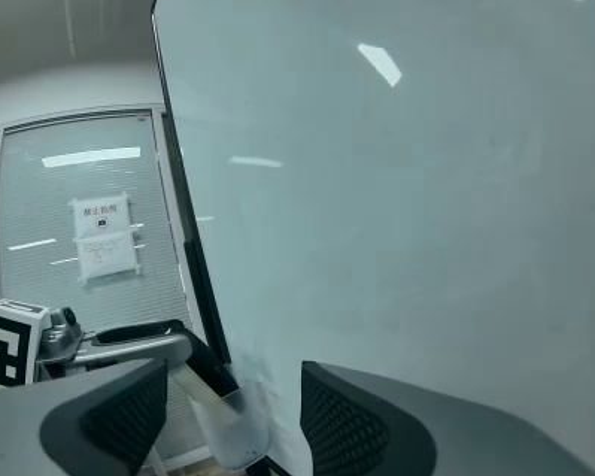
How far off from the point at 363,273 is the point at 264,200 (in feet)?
0.290

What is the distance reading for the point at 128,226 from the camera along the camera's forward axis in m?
1.008

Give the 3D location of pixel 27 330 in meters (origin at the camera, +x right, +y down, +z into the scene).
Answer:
(-0.204, 0.071, 0.086)

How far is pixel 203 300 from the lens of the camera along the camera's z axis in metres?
0.270

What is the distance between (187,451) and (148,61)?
9.217 ft

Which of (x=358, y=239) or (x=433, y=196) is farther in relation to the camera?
(x=358, y=239)

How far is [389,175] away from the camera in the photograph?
0.339 feet

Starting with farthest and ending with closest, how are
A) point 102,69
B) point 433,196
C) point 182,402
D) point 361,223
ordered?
point 102,69 → point 182,402 → point 361,223 → point 433,196

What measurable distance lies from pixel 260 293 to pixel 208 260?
10.6 centimetres

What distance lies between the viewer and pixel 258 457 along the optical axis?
6.87 inches

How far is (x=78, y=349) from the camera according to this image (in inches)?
4.43

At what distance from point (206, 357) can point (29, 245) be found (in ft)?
4.495

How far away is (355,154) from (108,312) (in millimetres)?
1286

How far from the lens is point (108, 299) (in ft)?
2.813

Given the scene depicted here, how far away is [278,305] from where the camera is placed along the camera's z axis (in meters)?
0.173

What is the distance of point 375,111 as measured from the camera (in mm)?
101

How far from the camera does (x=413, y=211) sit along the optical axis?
0.322 ft

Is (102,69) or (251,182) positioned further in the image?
(102,69)

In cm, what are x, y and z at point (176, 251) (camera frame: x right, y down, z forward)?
(-67.6, 7.0, 114.7)

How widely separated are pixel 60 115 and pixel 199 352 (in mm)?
1778

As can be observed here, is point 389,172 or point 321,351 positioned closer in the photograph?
point 389,172

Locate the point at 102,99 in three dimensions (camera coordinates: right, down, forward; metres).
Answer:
(-1.245, -1.010, 1.044)

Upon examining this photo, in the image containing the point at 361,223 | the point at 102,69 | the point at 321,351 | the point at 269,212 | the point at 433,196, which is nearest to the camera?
the point at 433,196
